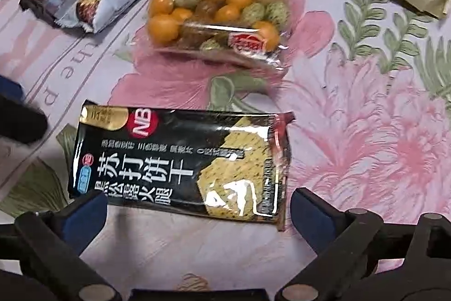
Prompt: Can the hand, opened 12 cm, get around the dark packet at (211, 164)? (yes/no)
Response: Yes.

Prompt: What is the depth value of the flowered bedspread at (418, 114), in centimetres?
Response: About 17.8 cm.

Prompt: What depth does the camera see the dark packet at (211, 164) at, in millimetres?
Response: About 167 mm.

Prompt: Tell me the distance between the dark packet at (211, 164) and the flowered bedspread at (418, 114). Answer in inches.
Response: About 5.1 in.

